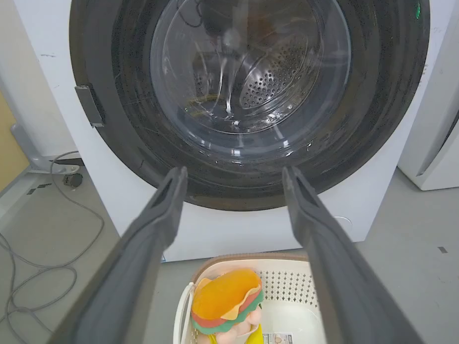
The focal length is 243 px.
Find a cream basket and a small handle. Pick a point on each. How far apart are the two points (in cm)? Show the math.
Cream basket: pixel (292, 279), depth ≈ 49.9 cm
Small handle: pixel (90, 104), depth ≈ 33.5 cm
Gap in the image plane ≈ 45.5 cm
Depth gap = 49.9 - 33.5 = 16.4 cm
Total distance = sqrt(gap in the image plane^2 + depth gap^2) = sqrt(45.5^2 + 16.4^2) = 48.4 cm
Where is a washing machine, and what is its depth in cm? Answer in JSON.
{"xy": [49, 41], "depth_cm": 31.8}
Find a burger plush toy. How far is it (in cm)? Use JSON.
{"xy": [227, 299], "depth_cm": 41.2}
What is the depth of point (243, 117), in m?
0.44
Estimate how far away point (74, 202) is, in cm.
86.2
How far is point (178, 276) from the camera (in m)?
0.61
